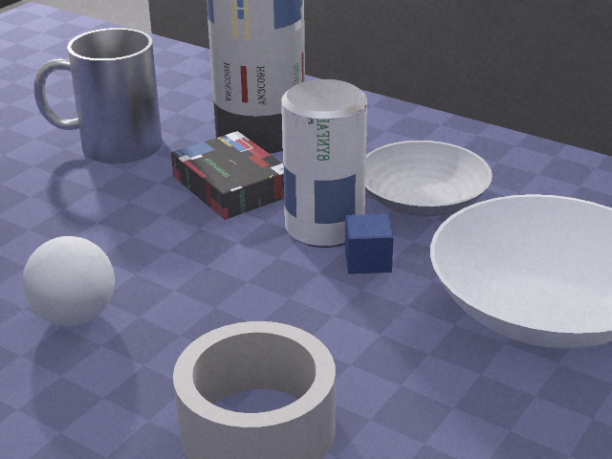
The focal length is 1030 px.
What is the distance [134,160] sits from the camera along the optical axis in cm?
96.2

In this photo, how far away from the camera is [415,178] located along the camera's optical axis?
3.023 feet

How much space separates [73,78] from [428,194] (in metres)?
0.337

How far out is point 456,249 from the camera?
30.78 inches

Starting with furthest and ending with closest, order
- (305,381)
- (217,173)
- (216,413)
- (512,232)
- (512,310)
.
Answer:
(217,173) > (512,232) > (512,310) > (305,381) > (216,413)

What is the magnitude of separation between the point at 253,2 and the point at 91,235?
24.4cm

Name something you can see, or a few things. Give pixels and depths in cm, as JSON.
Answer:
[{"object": "can", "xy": [323, 160], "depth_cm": 78.8}, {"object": "mug", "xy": [109, 95], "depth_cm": 92.2}]

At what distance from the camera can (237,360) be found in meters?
0.676

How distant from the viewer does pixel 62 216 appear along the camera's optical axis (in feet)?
2.894

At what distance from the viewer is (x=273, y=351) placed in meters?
0.673

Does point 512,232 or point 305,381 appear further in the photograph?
point 512,232

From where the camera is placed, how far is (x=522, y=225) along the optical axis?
0.811 m

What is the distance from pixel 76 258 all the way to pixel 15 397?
102 mm

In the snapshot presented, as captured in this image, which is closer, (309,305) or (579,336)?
(579,336)

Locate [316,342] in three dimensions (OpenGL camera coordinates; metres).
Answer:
(0.007, -0.072, -0.657)

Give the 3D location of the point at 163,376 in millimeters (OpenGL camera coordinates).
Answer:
(-97, -100, -705)

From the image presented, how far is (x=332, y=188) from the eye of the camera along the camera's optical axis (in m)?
0.802

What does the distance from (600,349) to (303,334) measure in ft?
0.709
